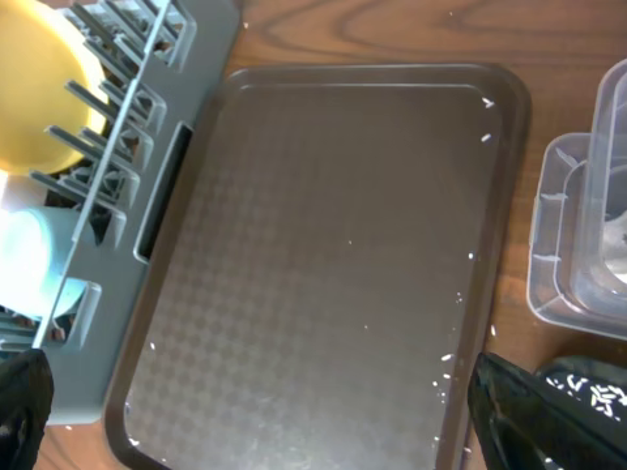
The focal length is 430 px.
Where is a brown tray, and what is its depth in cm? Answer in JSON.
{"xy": [315, 298], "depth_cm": 35.8}
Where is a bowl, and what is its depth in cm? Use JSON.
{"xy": [1, 51], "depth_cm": 43.2}
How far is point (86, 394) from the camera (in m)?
0.39
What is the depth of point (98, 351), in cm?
39.6
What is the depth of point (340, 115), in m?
0.40
